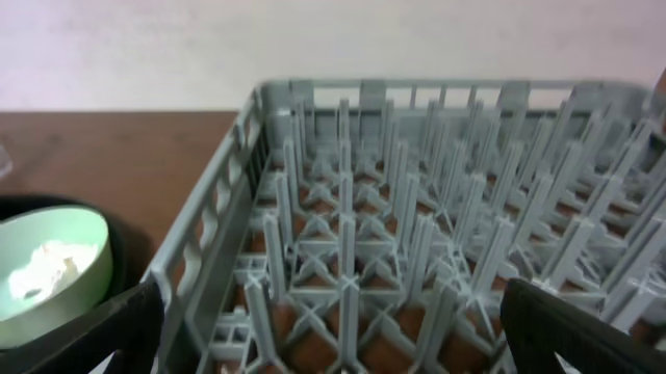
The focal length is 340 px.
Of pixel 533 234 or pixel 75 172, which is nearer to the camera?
pixel 533 234

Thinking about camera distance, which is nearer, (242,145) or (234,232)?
(234,232)

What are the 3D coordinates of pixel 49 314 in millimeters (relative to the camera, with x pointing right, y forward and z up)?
(-195, 232, -90)

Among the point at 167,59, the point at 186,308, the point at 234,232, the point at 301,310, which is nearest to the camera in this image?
the point at 186,308

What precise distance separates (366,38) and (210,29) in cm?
24.4

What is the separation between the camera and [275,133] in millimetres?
453

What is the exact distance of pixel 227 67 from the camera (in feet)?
1.819

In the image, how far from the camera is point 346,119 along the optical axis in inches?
17.63

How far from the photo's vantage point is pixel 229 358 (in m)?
0.238

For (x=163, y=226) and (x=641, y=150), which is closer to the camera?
(x=163, y=226)

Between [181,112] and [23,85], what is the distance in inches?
10.87

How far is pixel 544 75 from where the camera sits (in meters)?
0.542

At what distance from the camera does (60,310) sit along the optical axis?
0.237 m

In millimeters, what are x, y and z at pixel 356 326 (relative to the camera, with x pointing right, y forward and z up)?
(16, 203, -85)

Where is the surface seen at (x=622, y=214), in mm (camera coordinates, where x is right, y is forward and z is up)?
(313, 357, -31)

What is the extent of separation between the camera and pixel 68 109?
23.85 inches

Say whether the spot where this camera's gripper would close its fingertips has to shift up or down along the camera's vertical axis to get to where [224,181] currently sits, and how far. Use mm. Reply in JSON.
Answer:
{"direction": "up", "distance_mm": 38}

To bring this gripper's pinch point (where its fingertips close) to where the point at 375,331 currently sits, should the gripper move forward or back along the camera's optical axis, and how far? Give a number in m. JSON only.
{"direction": "forward", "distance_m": 0.152}

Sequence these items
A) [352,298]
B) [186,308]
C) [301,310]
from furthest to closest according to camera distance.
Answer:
[301,310] → [186,308] → [352,298]

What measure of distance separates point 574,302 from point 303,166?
307mm

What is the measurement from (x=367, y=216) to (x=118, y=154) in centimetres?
37.8

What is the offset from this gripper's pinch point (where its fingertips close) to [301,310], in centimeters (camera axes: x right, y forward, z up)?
(-2.2, 16.1, -6.0)

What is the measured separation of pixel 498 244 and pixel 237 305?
8.13 inches

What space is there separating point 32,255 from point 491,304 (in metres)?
0.389

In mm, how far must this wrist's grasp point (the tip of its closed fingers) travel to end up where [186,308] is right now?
151

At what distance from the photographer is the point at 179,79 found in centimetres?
56.8

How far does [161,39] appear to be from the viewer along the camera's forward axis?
53.4 centimetres
